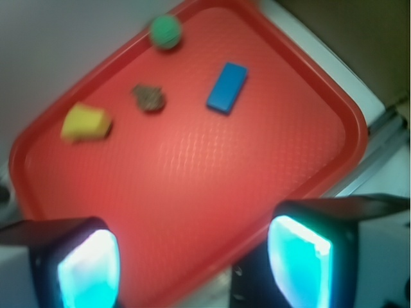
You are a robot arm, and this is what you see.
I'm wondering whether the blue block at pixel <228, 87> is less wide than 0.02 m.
nope
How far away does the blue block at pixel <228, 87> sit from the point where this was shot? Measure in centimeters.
25.6 cm, roughly.
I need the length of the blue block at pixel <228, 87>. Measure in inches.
around 2.5 in
